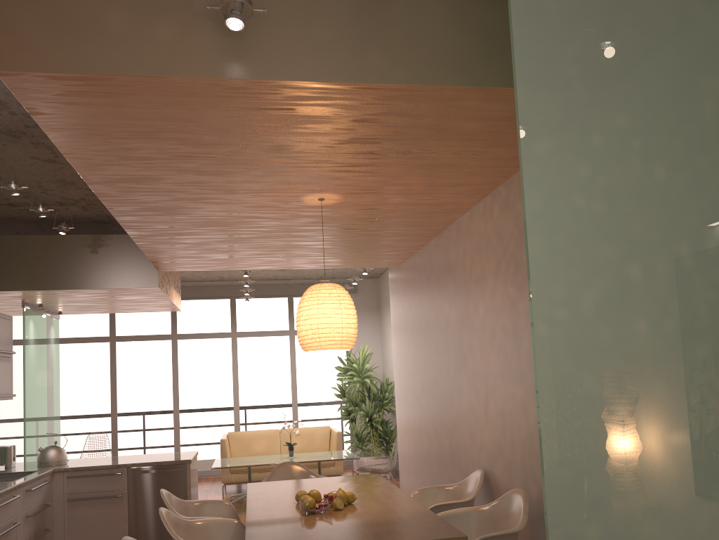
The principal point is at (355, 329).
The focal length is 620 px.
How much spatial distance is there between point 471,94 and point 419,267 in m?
3.37

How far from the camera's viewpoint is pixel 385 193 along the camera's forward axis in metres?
4.16

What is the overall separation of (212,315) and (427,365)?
5.95 m

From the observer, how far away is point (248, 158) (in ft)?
11.1

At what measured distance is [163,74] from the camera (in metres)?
2.45

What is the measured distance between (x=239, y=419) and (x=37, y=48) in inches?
350

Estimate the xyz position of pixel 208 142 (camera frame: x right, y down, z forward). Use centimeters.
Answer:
(-74, -95, 313)

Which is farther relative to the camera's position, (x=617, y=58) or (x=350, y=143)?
(x=350, y=143)

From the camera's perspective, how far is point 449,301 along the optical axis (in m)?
5.22

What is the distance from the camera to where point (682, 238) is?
1.58m

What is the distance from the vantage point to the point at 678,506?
1516mm

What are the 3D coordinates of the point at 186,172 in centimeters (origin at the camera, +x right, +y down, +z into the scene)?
(-97, -90, 356)

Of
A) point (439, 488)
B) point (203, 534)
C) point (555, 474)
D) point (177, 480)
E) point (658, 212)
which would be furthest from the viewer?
point (177, 480)

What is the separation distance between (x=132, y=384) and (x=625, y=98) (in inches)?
401

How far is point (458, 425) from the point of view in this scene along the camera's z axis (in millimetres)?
5105

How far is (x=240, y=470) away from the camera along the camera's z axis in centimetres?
896

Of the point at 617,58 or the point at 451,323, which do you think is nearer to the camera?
the point at 617,58

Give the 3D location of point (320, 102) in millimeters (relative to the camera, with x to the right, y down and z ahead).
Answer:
(-152, -1008, 2743)

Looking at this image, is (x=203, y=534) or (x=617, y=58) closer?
(x=617, y=58)

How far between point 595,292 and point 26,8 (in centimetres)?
234

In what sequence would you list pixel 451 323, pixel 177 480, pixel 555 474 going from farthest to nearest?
pixel 177 480 → pixel 451 323 → pixel 555 474

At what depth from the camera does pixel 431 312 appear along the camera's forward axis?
574cm

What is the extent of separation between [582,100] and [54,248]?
606 cm
